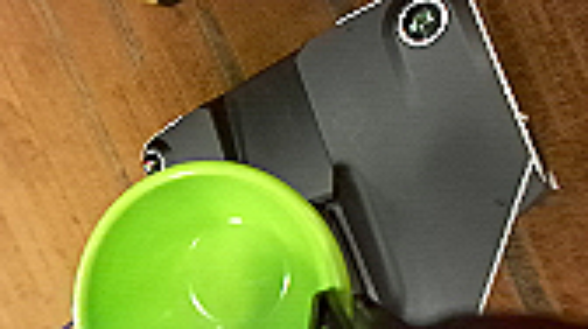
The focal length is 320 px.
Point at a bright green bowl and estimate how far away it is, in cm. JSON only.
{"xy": [211, 257], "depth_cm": 16.5}
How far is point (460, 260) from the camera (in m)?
0.390
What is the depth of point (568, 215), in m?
0.578
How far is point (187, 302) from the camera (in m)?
0.159
